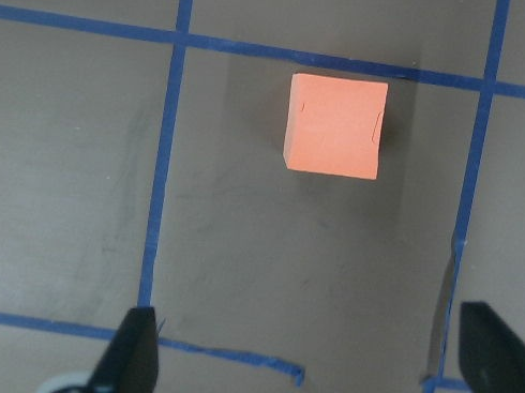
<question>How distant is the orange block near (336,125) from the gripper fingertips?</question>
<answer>6.8 inches</answer>
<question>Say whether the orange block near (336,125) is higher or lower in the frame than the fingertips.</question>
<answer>higher</answer>
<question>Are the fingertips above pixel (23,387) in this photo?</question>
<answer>yes</answer>
